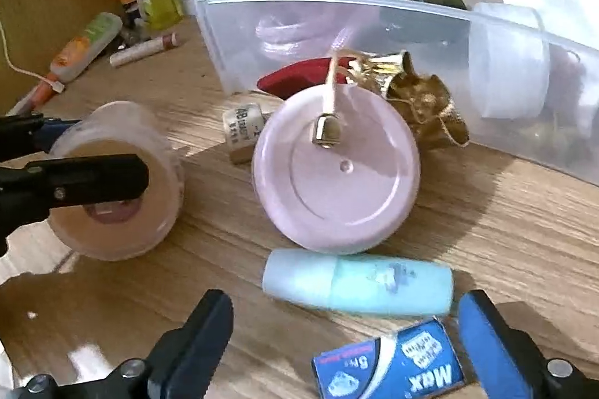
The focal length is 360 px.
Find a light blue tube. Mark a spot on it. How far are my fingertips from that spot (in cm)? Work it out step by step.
Where the fingertips would meet: at (346, 302), depth ≈ 12.9 cm
Light blue tube: at (358, 283), depth ≈ 12.2 cm
Ahead = object depth - fingertip depth = 12.2 - 12.9 = -0.7 cm
Right of the fingertips ≈ 0.4 cm
Down from the fingertips ≈ -0.9 cm
Straight-line distance = √(ahead² + right² + down²) = √((-0.7)² + 0.4² + (-0.9)²) = 1.2 cm
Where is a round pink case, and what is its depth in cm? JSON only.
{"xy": [335, 174], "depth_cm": 12.0}
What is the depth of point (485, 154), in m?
0.176
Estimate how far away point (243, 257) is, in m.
0.152
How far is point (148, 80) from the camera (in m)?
0.272
